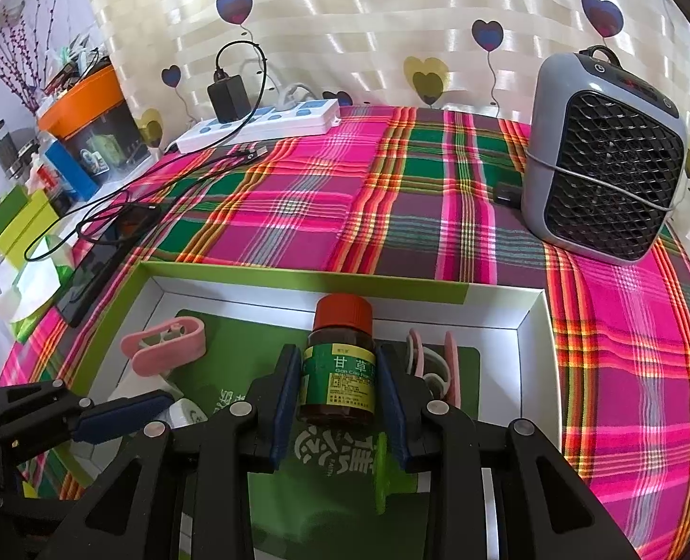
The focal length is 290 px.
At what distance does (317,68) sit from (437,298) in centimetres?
38.5

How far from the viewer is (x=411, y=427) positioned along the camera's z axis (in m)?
0.072

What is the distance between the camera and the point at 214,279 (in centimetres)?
15.7

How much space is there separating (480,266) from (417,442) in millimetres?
129

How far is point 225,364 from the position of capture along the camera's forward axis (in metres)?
0.145

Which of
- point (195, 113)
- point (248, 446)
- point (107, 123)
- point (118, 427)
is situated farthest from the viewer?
point (195, 113)

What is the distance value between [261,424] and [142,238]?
10.39 inches

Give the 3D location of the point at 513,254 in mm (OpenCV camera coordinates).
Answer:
(110, -16, 166)

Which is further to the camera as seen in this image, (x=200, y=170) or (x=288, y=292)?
(x=200, y=170)

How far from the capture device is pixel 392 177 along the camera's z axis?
238 millimetres

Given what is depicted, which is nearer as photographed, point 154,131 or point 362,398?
point 362,398

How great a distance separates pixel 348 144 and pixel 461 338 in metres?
0.240

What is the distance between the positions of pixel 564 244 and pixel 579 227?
0.77 inches

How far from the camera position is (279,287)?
5.82 inches

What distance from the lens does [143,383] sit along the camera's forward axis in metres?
0.122

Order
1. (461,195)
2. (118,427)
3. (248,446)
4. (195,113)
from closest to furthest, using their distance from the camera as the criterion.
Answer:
(248,446)
(118,427)
(461,195)
(195,113)

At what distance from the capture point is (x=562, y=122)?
10.6 centimetres

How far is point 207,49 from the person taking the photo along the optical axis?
32.7 centimetres

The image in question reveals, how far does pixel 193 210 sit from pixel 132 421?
0.207 meters

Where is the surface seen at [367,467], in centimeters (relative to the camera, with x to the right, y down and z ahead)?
(1.0, 8.0, 10.6)

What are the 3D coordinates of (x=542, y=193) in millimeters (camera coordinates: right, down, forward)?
(120, -52, 141)

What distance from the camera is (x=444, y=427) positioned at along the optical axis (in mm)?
69

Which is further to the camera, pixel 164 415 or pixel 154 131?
pixel 154 131
